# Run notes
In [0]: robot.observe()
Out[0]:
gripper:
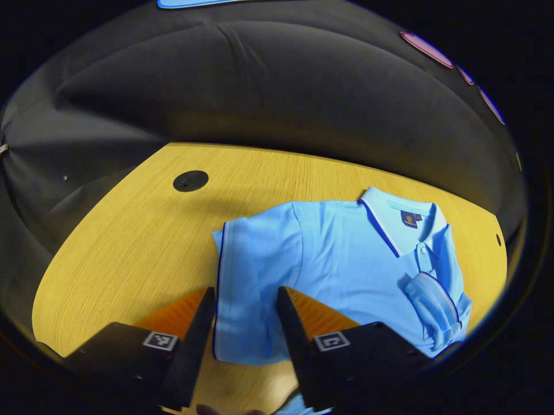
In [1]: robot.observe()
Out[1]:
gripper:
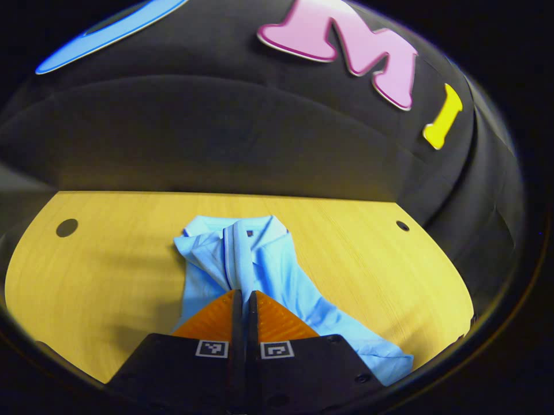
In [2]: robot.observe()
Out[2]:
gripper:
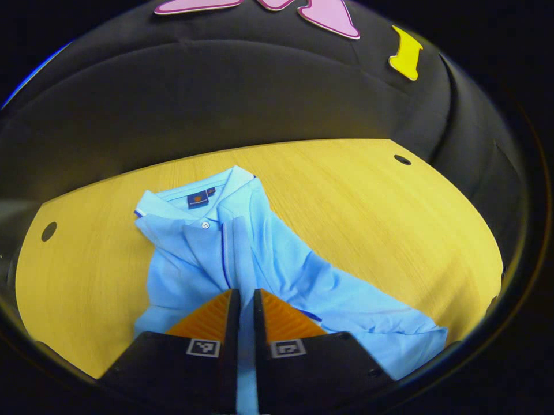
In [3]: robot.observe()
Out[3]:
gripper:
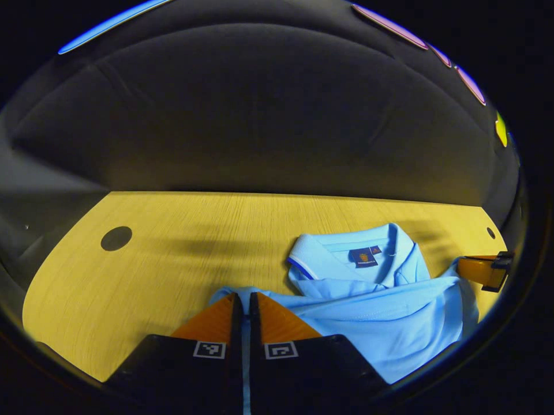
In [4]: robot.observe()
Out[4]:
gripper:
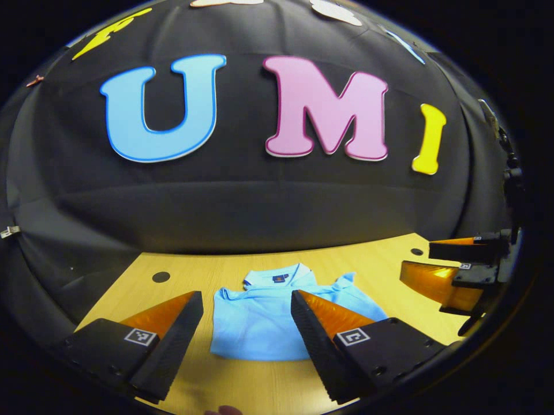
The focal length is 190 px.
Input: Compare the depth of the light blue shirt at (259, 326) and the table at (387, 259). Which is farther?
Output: table
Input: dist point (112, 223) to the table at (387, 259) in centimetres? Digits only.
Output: 83.7
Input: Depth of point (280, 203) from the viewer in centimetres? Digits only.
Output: 45.8
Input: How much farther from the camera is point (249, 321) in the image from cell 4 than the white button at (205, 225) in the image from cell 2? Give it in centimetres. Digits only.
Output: 10.2
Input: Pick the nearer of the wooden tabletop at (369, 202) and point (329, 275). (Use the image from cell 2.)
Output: point (329, 275)
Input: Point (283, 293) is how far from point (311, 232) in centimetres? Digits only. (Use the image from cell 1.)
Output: 15.0
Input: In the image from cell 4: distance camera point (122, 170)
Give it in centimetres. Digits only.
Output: 32.7
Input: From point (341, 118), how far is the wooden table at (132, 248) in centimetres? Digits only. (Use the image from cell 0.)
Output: 31.6
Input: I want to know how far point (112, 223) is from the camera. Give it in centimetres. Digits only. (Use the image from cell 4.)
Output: 37.5
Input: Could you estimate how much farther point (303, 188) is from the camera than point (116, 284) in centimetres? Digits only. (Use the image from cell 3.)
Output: 13.2
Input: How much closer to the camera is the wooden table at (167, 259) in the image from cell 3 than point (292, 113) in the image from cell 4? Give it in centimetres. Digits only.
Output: 19.3
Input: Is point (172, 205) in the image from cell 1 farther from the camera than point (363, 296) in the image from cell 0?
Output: Yes
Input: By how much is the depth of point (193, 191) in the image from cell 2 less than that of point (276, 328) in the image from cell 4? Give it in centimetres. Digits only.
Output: 4.3
